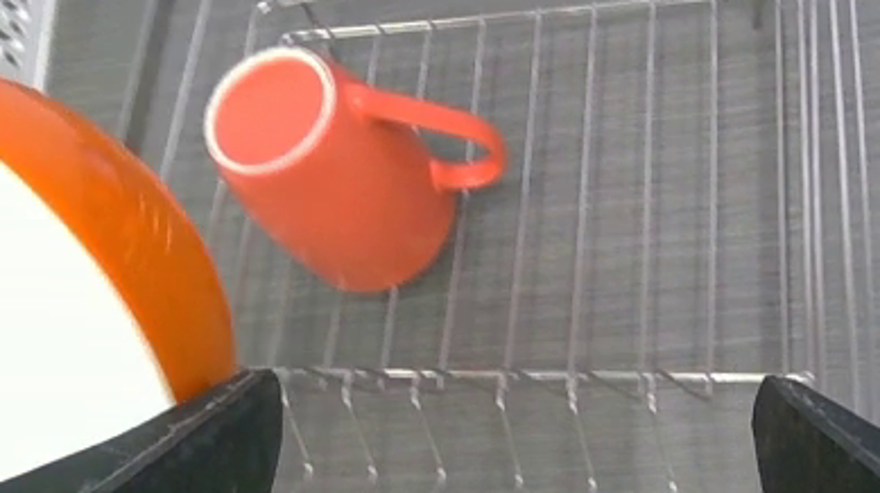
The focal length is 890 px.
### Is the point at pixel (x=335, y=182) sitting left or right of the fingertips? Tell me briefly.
Looks like left.

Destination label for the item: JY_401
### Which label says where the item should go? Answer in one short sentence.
The item should go to JY_401.

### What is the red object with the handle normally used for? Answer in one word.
Drinking

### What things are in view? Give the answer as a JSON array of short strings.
["red mug", "wire rack", "orange object with a white inner area", "dark gripper fingers", "grey surface"]

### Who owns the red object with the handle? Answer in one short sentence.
I can't tell who owns it from the photo.

